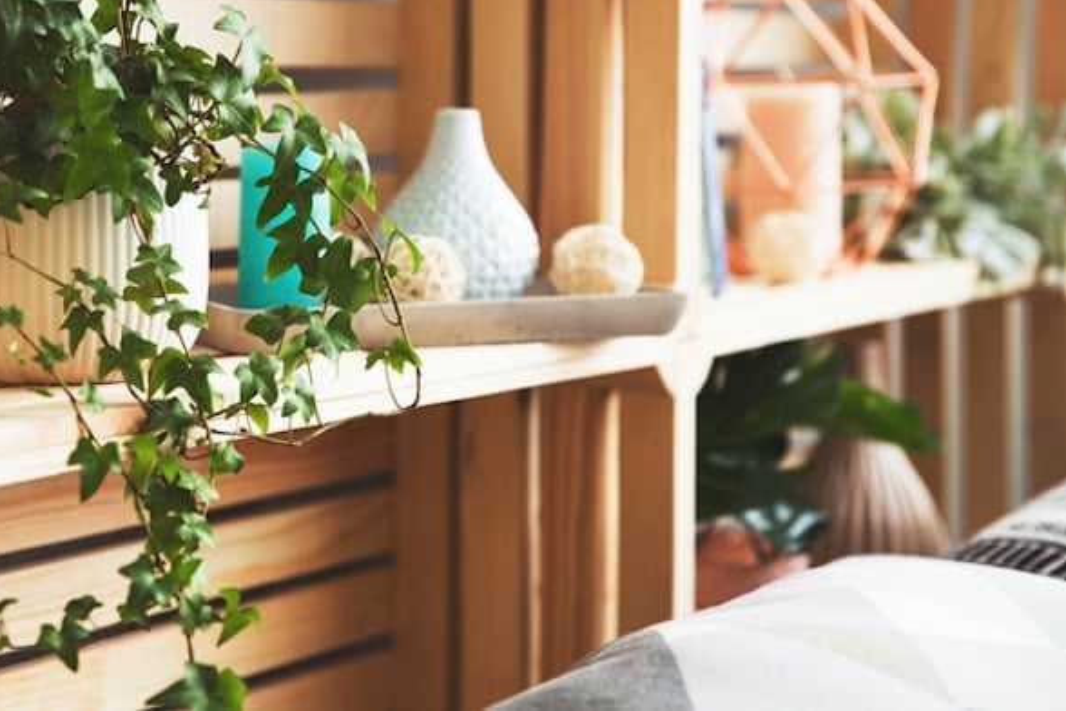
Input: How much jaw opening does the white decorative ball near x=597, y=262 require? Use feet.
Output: 0.2
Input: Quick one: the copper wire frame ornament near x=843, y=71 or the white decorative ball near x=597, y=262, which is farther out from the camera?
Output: copper wire frame ornament
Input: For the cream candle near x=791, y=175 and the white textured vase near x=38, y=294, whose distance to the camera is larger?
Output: cream candle
